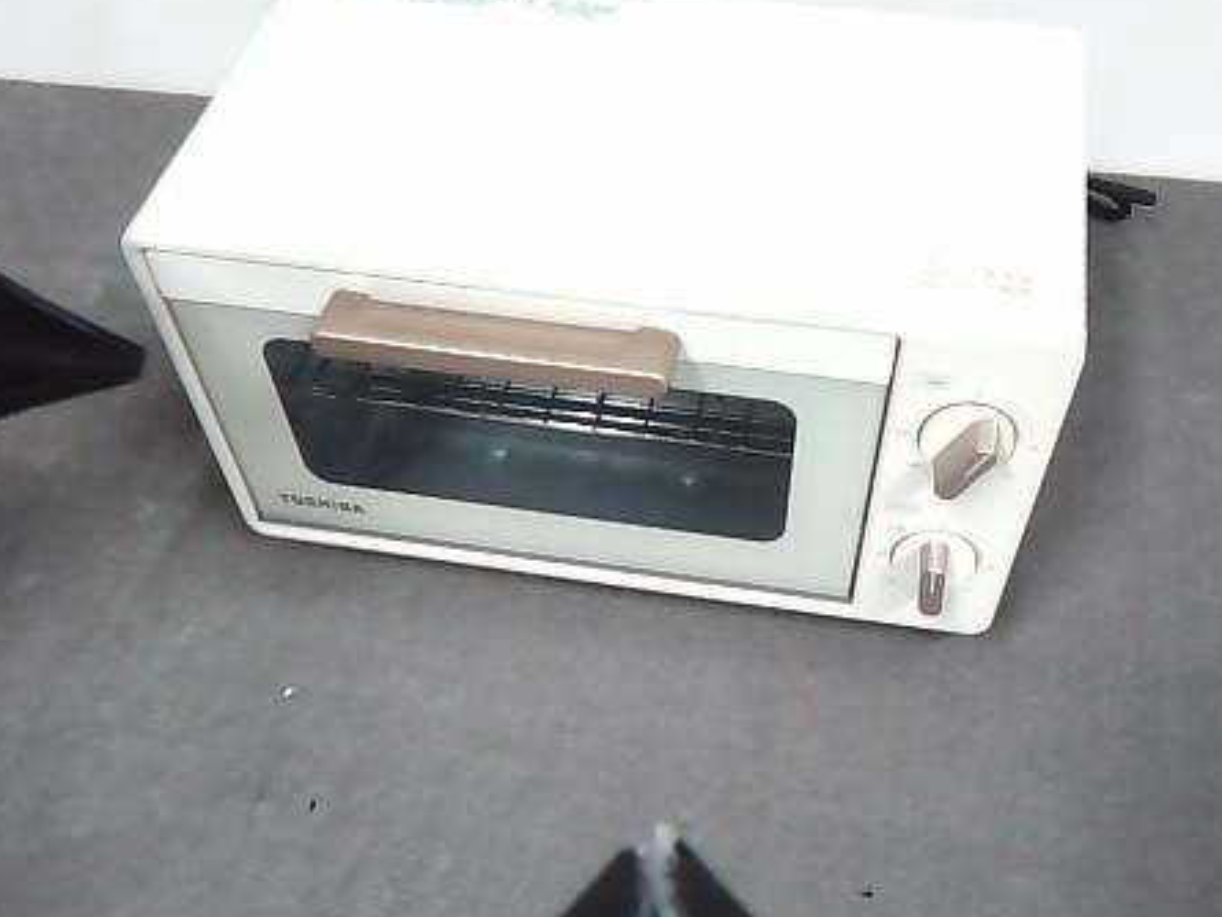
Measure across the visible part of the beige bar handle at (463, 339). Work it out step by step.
Real span ≈ 13.0 cm
Endpoints: (320, 322), (672, 365)
Span in pixels = sqrt((672 - 320)^2 + (365 - 322)^2) = 355 px
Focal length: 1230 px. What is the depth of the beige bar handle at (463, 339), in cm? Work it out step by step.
Distance = focal length * real span / span in pixels = 1230 * 13.0 / 355 = 45.0 cm
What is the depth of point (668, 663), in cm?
60.0
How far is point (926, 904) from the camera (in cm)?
53.1
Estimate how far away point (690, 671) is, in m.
0.60
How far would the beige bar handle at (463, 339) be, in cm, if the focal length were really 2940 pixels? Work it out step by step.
Distance = focal length * real span / span in pixels = 2940 * 13.0 / 355 = 107.7 cm
